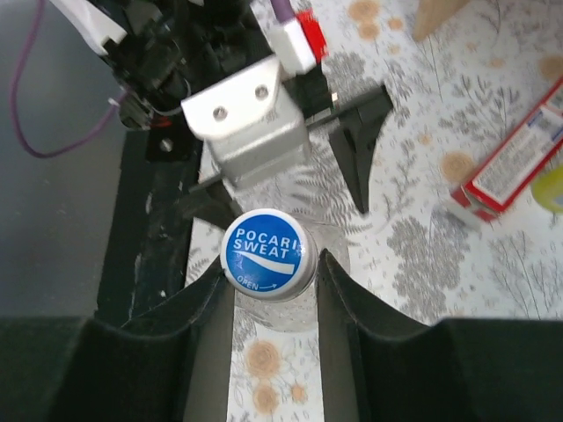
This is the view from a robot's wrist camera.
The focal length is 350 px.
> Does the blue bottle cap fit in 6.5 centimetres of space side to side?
Yes.
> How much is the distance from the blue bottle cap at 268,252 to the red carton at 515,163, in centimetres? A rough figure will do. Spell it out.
Thirty-seven centimetres.
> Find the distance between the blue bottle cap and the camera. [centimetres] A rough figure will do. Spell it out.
Eleven centimetres.
